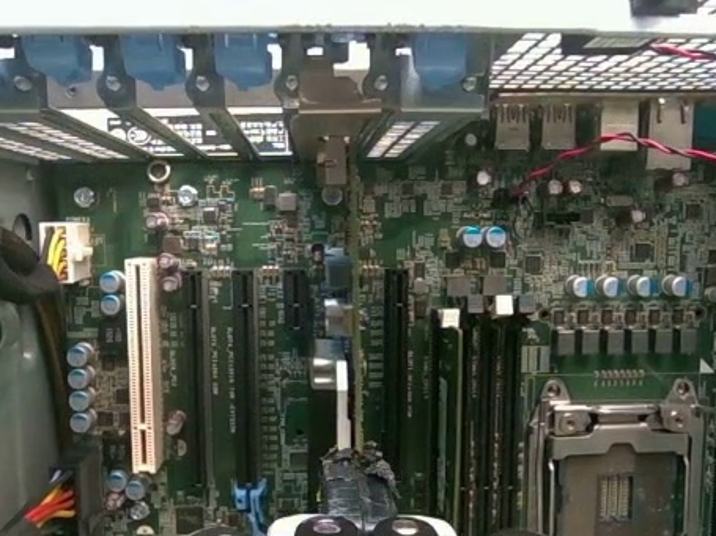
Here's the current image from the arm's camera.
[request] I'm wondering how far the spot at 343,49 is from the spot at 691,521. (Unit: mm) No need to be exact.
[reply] 253
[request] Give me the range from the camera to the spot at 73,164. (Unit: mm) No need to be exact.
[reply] 243
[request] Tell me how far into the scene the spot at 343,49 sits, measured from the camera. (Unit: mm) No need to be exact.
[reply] 141
